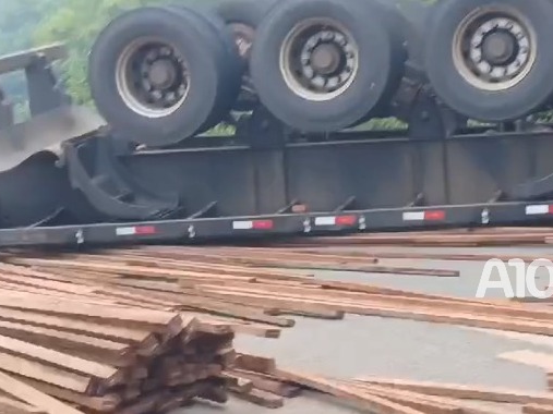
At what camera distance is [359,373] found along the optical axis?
801 cm

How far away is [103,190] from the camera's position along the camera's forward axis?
13.0 metres

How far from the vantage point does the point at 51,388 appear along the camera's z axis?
22.1ft

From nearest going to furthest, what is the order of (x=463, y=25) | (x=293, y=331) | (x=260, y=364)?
(x=260, y=364) < (x=293, y=331) < (x=463, y=25)

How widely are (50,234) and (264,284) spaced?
3.26 m

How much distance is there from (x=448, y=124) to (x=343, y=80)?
3.33ft

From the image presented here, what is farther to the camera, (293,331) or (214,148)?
(214,148)

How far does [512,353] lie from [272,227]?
4.52 meters

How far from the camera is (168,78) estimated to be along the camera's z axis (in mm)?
12639

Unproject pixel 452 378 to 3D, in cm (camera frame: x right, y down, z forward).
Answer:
(99, 97, 779)

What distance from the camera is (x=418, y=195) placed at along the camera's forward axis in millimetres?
12378

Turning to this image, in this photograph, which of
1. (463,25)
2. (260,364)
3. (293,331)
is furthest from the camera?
(463,25)

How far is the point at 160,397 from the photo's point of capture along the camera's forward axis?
7.00m

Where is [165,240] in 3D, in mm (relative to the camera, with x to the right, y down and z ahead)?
(-1031, 308, 12882)

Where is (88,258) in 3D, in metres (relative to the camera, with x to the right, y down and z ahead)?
(-1.72, 0.48, 12.77)

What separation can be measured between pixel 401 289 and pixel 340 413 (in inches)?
123

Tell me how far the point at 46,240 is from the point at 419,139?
360 cm

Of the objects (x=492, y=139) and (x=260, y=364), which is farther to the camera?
(x=492, y=139)

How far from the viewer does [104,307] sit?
7177mm

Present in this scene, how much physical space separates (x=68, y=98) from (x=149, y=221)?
224 centimetres

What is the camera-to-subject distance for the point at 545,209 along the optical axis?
38.7 feet

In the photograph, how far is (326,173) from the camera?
1264 cm
